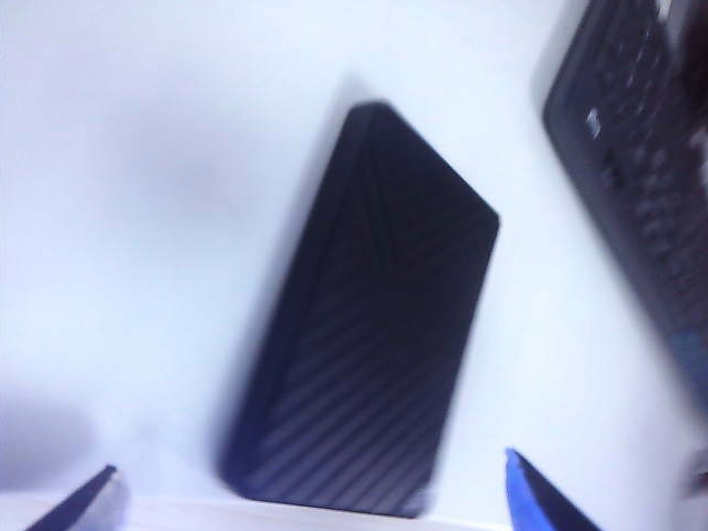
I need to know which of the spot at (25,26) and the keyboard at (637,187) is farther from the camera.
keyboard at (637,187)
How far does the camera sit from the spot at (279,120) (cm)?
14
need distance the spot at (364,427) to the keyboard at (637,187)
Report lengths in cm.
22
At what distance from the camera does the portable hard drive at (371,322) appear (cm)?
15
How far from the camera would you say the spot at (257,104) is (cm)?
14
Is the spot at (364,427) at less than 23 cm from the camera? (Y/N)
Y
